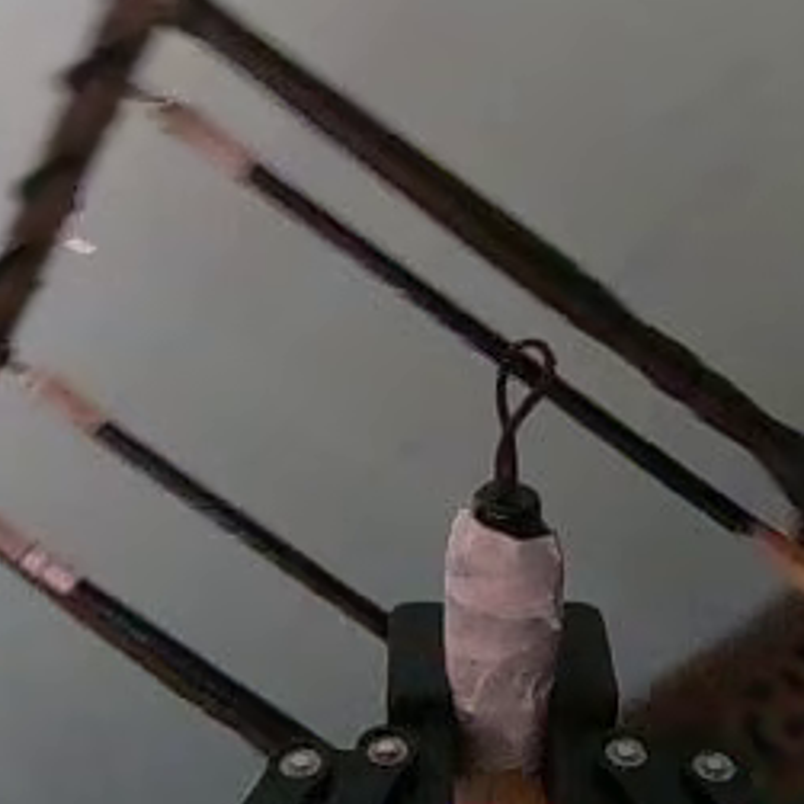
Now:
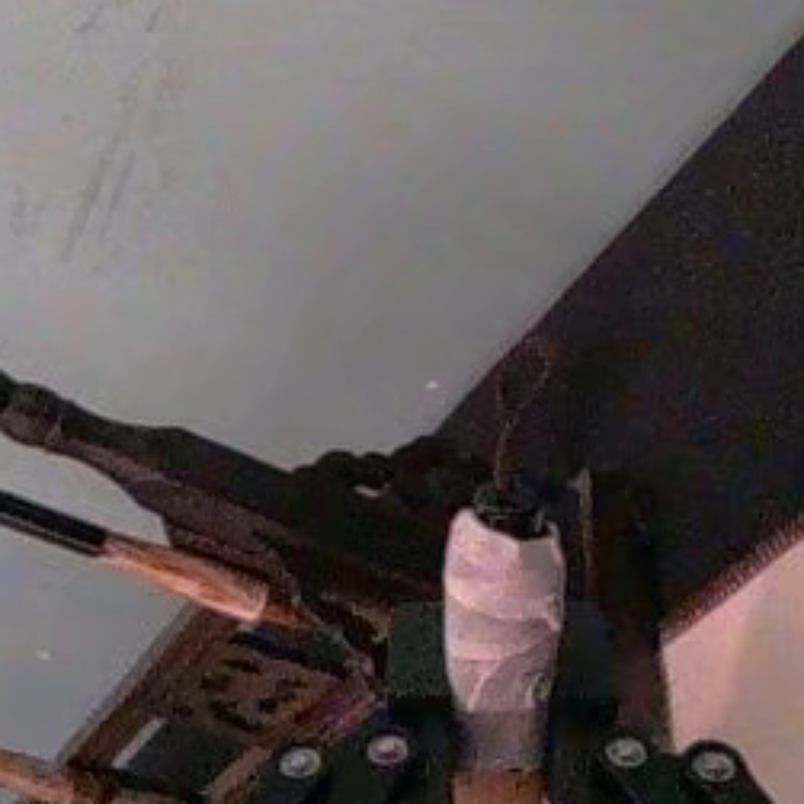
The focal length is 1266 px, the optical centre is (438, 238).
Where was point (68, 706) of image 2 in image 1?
hidden
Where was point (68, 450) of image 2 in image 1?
[738, 436]
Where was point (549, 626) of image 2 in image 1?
on the gripper
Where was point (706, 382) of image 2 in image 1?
out of view
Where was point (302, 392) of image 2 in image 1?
hidden
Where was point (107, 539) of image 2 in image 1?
[750, 521]
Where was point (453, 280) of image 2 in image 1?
out of view
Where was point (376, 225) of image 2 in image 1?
out of view
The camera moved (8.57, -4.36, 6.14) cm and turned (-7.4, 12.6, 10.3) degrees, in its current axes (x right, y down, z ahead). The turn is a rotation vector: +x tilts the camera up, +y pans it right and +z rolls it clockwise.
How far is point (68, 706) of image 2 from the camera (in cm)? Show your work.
Same point in image 1: hidden, so can't triangulate
Estimated depth ≈ 67.5 cm
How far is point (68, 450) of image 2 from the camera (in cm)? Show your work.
Same point in image 1: (738, 436)
Lens distortion: small
Without the rotation = (738, 436) rotated by (7.4, -12.6, -10.3) degrees = (469, 238)
Disparity in x = 469 - 68 = 401 px
Pixels from centre = 469 - 438 = 31 px
Depth = (focal length · move right - pixels from centre · move ahead) / disparity = (1266 · 8.57 - 31 · 6.14) / 401 = (10849.62 - 190.34) / 401 = 10659.28 / 401 = 26.6 cm
